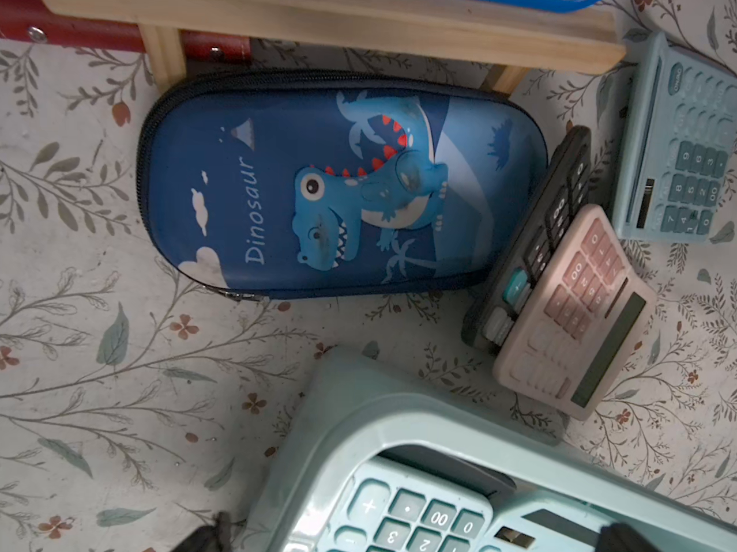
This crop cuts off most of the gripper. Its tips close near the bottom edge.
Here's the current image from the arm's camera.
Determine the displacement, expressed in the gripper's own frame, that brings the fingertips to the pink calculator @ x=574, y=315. 11.4 cm right, 2.7 cm down and 17.7 cm forward
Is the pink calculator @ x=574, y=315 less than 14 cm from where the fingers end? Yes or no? no
